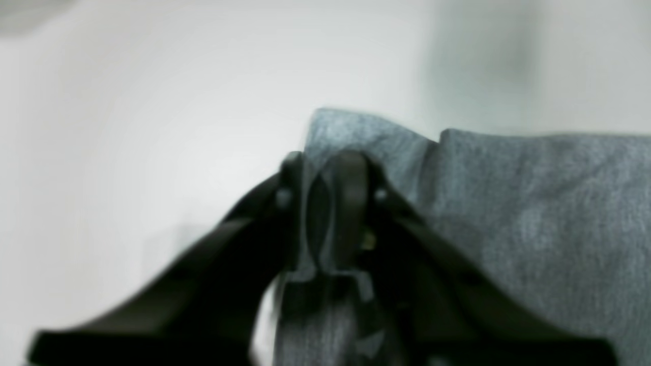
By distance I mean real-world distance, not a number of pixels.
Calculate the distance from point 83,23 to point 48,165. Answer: about 6.6cm
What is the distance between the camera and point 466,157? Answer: about 12.0cm
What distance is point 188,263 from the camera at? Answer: about 6.3cm
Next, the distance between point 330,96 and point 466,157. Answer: about 6.6cm
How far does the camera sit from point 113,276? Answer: about 11.1cm
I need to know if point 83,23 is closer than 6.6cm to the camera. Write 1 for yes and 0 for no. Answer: 0
